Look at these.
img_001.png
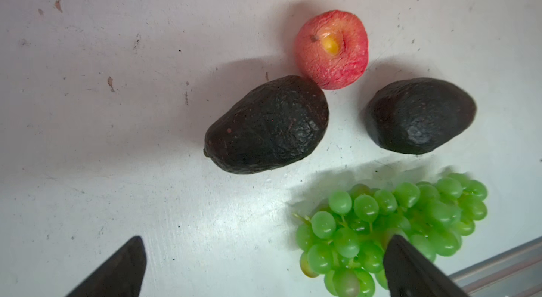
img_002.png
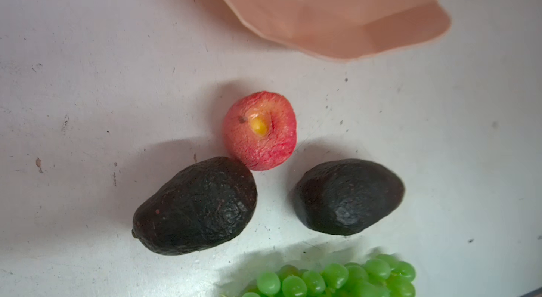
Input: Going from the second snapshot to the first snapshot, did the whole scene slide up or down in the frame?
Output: Up.
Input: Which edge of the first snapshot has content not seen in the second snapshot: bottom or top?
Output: Bottom.
